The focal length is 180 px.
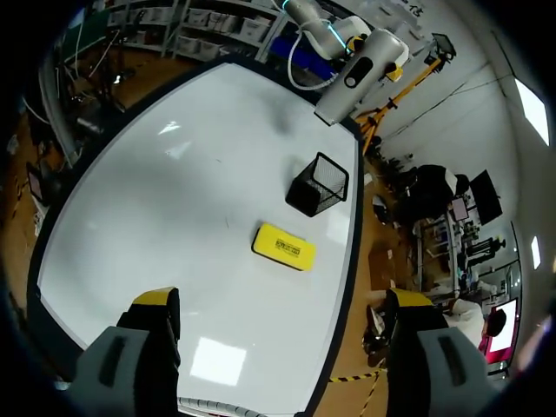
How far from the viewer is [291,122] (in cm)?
48.1

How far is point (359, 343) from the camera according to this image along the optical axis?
3.845 feet

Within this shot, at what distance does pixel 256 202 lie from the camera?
1.111 ft

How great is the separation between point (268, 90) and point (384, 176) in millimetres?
2306

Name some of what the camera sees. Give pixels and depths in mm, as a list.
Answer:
- eraser (284,246): 303 mm

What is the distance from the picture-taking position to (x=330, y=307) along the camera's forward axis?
1.065 feet

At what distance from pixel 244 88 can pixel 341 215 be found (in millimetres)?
466

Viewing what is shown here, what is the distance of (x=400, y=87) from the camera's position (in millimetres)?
1460

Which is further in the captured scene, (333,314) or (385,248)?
(385,248)

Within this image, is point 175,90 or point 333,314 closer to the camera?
point 333,314

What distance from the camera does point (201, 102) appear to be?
1.204 feet

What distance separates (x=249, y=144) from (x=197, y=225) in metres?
0.213

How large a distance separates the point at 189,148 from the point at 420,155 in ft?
10.024

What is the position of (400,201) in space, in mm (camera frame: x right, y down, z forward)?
(1242, -111, 1634)

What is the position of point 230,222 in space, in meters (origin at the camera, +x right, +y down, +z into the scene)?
(-0.088, 0.017, 0.302)

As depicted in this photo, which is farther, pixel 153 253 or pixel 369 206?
pixel 369 206

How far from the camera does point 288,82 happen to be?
591 millimetres

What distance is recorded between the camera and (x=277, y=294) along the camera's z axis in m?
0.291
